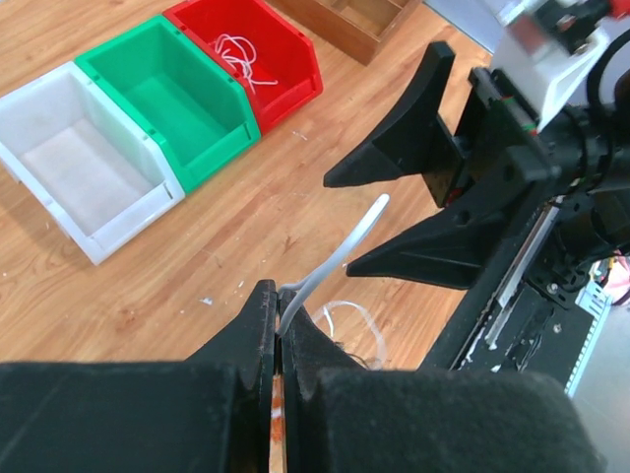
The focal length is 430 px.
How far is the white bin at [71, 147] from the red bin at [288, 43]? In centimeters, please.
Best guess: 29.8 cm.

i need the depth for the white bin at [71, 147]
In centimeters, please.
Approximately 49.5 cm.

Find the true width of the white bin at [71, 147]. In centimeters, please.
Just about 11.9 cm.

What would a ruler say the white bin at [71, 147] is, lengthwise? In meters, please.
About 0.186 m, I think.

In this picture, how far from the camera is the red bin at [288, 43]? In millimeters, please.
Close to 545 mm.

